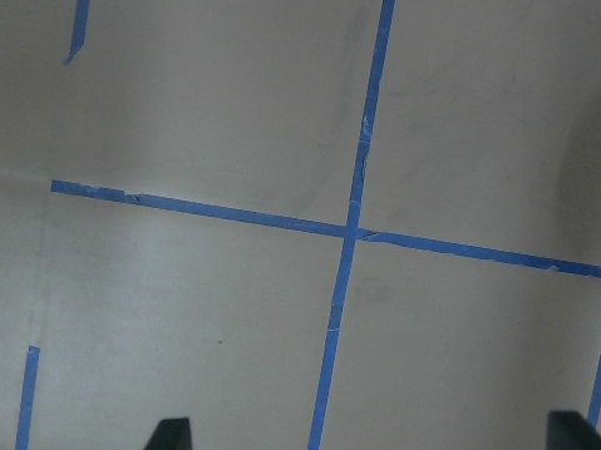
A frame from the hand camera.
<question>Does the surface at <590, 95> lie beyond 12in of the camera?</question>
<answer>yes</answer>
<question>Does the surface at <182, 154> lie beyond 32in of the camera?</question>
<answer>no</answer>
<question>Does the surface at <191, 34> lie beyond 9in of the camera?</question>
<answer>yes</answer>
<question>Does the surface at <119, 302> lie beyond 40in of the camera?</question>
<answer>no</answer>
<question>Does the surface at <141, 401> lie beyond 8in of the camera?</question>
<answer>yes</answer>
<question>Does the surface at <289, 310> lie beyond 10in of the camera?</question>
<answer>yes</answer>
